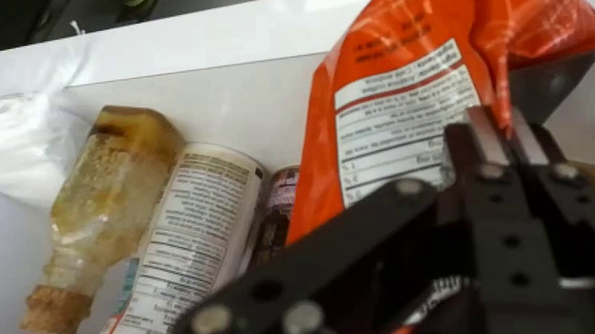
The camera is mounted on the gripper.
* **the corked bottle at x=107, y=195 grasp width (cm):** 4.9
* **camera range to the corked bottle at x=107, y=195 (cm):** 30.9
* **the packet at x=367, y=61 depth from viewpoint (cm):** 18.4
